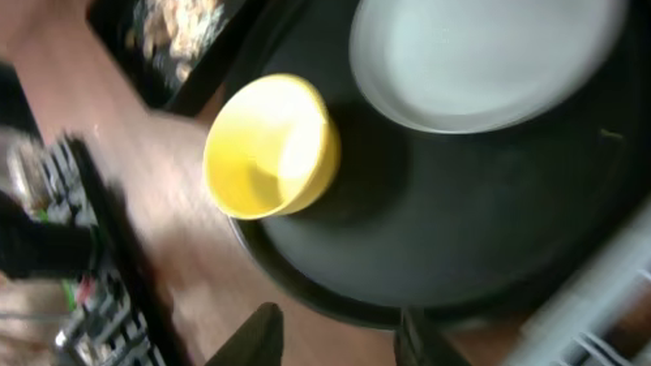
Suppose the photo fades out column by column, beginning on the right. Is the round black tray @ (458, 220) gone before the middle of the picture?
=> yes
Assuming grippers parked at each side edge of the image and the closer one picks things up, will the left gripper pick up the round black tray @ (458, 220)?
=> no
